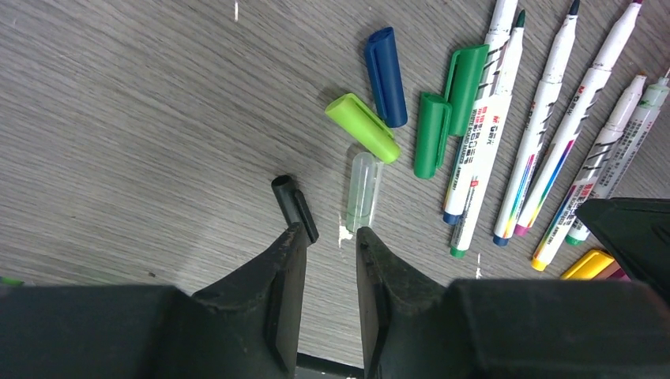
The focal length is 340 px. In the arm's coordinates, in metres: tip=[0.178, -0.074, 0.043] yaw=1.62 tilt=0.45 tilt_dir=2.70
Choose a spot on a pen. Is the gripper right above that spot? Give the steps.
Pen: at (596, 76)
Where the gripper would land: (315, 197)
Error right in the picture ~ 0.140 m
Error up in the picture ~ 0.058 m
Picture right, in the arm's axes = (cos(yaw), sin(yaw)) = (cos(1.62), sin(1.62)) = (-0.049, 0.999)
Picture up, in the arm's axes = (-sin(yaw), cos(yaw)) = (-0.999, -0.049)
Move = error right * picture right + error up * picture up = 0.140 * (-0.049, 0.999) + 0.058 * (-0.999, -0.049) = (-0.065, 0.137) m
New position = tip + move = (0.178, -0.074) + (-0.065, 0.137) = (0.113, 0.063) m
Length of the move = sqrt((-0.065)**2 + 0.137**2) = 0.152 m
Lined up (within 0.02 m)? 0.152 >= 0.02, so no
